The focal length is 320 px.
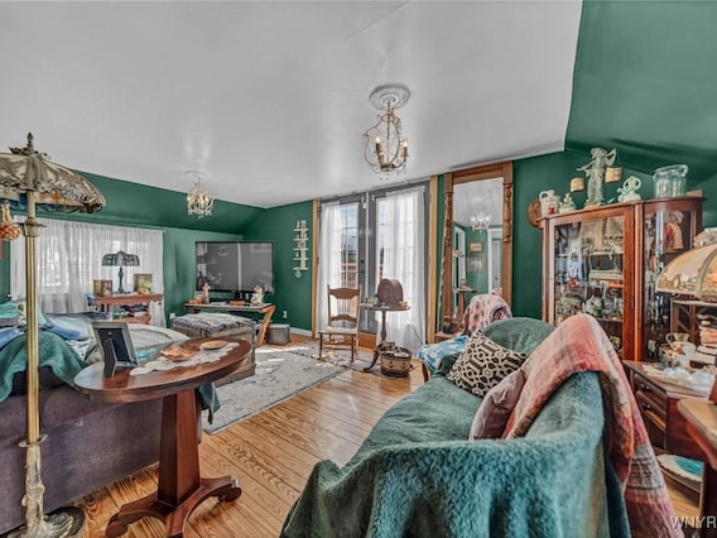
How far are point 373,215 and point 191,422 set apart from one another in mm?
3746

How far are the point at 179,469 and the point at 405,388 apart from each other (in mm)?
2232

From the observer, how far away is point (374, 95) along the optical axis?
81.1 inches

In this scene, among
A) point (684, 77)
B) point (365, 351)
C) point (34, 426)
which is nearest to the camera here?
point (34, 426)

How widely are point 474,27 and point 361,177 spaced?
2653 mm

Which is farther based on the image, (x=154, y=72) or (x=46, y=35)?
(x=154, y=72)

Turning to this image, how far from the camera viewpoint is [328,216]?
17.0ft

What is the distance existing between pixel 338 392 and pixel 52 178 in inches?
105

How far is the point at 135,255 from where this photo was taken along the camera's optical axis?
4.72m

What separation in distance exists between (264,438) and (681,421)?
2275 millimetres

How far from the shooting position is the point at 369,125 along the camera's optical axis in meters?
2.56

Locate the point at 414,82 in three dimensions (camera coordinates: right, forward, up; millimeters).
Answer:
(336, 1960, 1140)

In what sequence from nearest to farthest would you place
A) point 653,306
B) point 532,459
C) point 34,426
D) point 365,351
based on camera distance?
point 532,459, point 34,426, point 653,306, point 365,351

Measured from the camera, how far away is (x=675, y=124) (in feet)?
6.38

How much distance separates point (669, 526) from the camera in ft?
2.92

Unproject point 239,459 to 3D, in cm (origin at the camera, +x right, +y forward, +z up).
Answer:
(-78, 200, -122)

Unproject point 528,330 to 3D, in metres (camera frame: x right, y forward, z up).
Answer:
(1.07, 2.07, -0.39)

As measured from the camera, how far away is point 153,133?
8.52ft

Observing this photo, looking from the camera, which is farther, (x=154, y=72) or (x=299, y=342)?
(x=299, y=342)

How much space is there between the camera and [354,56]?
1.69m

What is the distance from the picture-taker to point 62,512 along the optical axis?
4.96 ft

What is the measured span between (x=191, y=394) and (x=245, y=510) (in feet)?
2.21

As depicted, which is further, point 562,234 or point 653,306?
point 562,234
